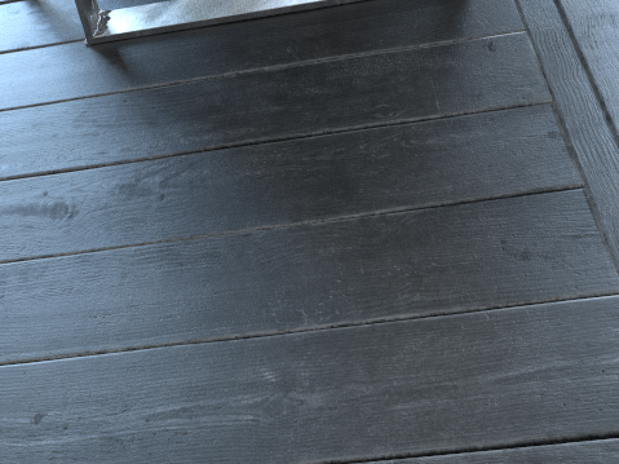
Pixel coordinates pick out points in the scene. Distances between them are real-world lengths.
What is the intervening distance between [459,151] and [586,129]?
15 cm

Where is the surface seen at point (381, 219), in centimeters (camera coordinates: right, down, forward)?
(8, -2, 137)

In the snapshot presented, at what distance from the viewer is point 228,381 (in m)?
1.21

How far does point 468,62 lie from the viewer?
158 centimetres

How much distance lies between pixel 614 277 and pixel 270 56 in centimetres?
64

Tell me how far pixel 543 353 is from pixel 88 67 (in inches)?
34.2

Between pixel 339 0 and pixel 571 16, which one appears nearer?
pixel 571 16

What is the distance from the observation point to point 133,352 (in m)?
1.26

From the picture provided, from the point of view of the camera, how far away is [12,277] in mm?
1388

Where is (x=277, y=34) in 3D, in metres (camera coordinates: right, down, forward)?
(-0.05, -0.30, 1.72)

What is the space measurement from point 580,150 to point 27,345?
2.27ft

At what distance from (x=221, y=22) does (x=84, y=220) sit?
18.4 inches

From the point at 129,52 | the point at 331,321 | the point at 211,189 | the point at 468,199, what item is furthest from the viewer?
the point at 129,52

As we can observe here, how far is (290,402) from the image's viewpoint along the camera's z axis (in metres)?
1.18

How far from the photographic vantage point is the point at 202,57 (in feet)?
5.57

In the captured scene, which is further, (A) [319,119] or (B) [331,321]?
(A) [319,119]

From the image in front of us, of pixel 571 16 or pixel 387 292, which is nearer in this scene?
pixel 387 292

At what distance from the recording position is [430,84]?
1.56 meters

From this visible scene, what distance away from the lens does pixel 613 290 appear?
4.05ft

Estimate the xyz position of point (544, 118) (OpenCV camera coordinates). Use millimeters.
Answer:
(294, -145, 1469)

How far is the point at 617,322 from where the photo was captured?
1.20 meters

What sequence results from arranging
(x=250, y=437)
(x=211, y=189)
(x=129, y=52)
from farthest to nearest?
1. (x=129, y=52)
2. (x=211, y=189)
3. (x=250, y=437)

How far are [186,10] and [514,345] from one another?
0.85 m
